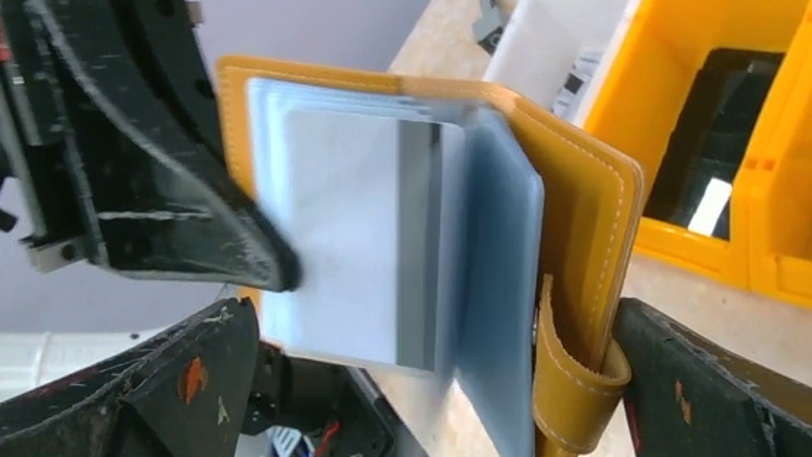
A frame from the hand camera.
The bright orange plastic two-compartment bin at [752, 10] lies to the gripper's right.
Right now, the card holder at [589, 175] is 5 centimetres from the gripper tips.
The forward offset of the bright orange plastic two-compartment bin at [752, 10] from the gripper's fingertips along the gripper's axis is 28 centimetres.
